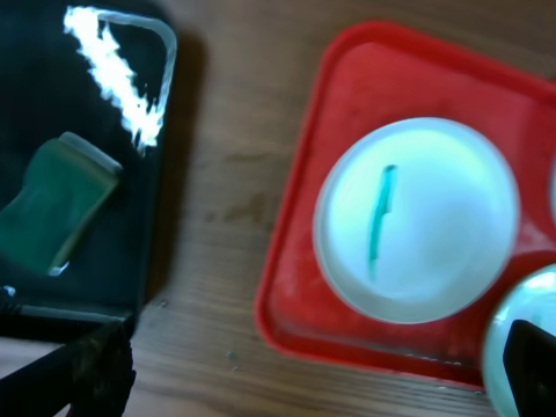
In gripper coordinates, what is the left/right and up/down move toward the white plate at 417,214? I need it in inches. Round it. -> right by 4 inches; down by 3 inches
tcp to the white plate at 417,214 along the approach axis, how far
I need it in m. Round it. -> 0.24 meters
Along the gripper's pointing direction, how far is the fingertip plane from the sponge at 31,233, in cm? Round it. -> 18 centimeters
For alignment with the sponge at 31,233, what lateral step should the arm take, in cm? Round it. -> left by 22 centimeters
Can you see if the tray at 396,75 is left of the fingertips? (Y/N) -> N
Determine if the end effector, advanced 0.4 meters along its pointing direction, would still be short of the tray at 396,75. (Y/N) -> N
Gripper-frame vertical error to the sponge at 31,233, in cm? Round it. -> down by 7 centimeters
